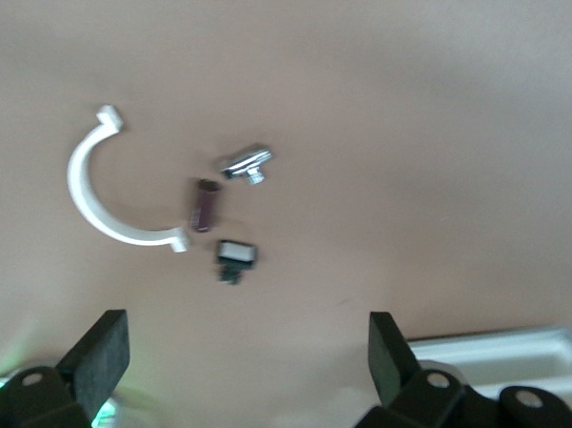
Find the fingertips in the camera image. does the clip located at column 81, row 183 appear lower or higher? higher
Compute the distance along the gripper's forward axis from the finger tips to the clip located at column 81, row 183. 0.328 metres
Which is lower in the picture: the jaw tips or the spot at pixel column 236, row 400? the spot at pixel column 236, row 400
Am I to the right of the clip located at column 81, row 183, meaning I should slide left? yes
